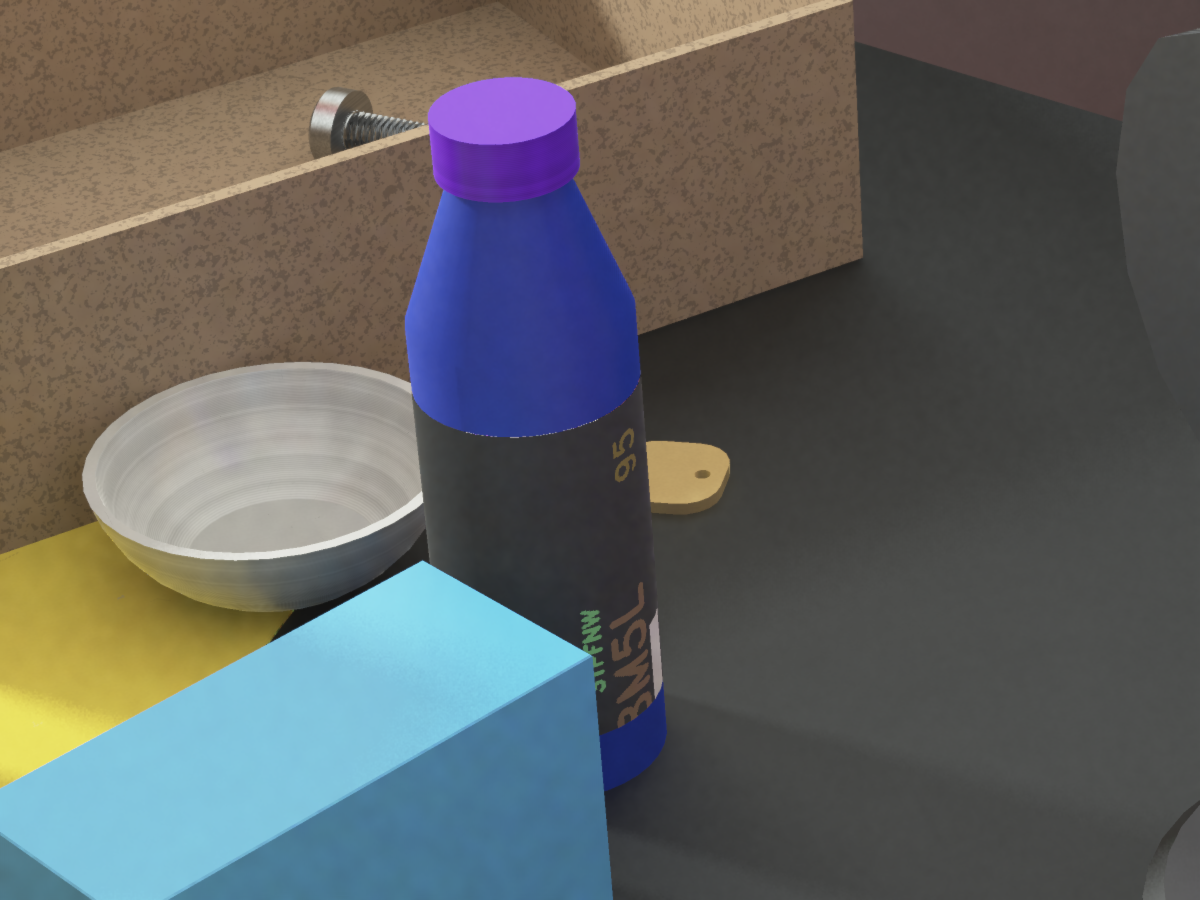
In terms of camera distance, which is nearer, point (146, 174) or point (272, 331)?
point (272, 331)

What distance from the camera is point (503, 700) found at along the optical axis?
794 mm

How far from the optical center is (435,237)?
0.832m

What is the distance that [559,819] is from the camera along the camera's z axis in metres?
0.816

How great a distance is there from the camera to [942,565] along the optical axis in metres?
0.951

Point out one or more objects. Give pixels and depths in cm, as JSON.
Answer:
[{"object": "bottle", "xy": [537, 401], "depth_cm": 83.0}]

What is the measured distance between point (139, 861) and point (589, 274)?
15.8 centimetres

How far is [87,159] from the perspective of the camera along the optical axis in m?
1.153

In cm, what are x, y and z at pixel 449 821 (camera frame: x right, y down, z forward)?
(-2.9, 7.2, 79.3)

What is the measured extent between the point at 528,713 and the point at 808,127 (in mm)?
294

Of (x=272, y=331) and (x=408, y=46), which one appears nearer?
(x=272, y=331)

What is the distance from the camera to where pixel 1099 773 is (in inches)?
34.54

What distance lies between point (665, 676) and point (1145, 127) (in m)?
0.251

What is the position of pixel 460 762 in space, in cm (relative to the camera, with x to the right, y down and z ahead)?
(-2.7, 6.1, 78.9)

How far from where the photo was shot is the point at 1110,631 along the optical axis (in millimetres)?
923

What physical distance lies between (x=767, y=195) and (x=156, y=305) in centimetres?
17.2

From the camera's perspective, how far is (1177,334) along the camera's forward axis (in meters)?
0.717

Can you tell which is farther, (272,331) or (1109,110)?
(1109,110)
